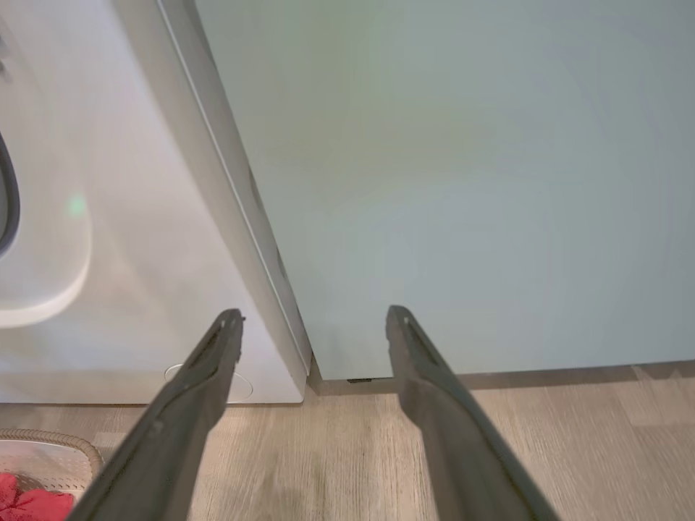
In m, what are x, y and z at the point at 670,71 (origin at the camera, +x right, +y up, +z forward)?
(0.169, 0.099, 0.193)

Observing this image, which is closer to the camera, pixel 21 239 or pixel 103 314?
pixel 21 239

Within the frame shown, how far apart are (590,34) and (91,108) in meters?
0.265

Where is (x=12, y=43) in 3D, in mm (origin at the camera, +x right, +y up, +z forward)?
(-180, 118, 165)

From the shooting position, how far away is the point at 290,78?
186mm

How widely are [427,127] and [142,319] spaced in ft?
1.013

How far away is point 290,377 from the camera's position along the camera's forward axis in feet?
1.361

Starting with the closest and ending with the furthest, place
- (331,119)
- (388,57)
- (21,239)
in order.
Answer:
(388,57)
(331,119)
(21,239)

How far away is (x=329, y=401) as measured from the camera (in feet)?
1.612

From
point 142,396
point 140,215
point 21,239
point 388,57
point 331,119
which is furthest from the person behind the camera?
point 142,396

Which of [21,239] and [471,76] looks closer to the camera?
[471,76]

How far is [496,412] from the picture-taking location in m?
0.464

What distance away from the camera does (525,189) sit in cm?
24.2

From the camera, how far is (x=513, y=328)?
353 millimetres

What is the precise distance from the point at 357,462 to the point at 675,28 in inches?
18.25

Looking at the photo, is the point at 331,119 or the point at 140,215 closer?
the point at 331,119

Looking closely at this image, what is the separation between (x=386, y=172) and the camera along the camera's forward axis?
228 mm

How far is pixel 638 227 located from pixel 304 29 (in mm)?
263

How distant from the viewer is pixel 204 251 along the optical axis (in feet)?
0.871

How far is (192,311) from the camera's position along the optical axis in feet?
1.054

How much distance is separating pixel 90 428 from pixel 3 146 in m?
0.455

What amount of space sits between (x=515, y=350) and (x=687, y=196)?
0.196 m

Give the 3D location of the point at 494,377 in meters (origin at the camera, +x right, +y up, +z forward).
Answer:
(0.197, -0.157, 0.497)
